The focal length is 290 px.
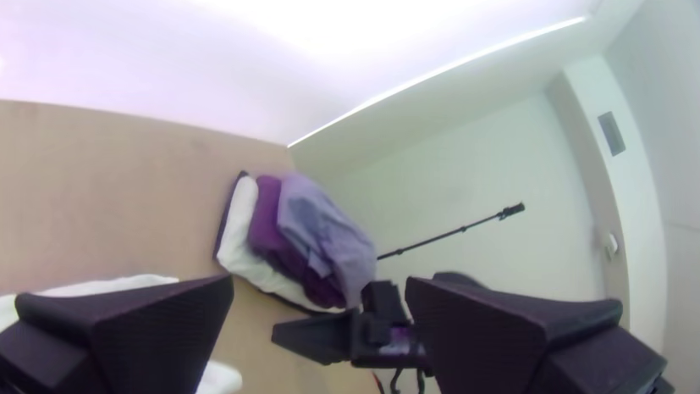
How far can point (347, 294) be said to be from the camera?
53.2 cm

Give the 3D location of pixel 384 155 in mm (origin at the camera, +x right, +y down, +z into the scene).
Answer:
(222, -262, 1833)

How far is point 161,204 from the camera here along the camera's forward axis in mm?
340

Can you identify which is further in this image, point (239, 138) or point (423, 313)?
point (239, 138)

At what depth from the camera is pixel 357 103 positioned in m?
0.95

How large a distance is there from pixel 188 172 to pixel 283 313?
0.972ft

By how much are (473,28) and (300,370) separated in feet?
3.10

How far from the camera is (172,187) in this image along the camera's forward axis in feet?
1.21

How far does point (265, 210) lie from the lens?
42.8 cm

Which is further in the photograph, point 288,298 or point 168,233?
point 288,298

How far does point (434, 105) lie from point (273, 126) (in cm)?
74.2

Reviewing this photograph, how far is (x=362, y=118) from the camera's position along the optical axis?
3.566 feet

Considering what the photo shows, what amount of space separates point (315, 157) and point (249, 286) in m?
0.96

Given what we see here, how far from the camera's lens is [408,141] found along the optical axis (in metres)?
1.70

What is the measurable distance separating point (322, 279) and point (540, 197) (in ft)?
5.54

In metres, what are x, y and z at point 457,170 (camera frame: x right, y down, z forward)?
(0.689, -0.170, 1.777)

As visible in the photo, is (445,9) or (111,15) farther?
(445,9)

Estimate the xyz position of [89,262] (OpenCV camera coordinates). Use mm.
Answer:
(-277, 68, 214)

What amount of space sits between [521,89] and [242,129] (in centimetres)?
150.5

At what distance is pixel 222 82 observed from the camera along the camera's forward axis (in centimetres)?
54.2

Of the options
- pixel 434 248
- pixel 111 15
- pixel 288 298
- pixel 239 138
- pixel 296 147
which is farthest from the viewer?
pixel 434 248

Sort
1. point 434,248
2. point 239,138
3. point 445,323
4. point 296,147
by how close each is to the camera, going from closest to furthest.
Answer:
point 445,323
point 239,138
point 296,147
point 434,248

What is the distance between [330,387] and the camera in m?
0.51
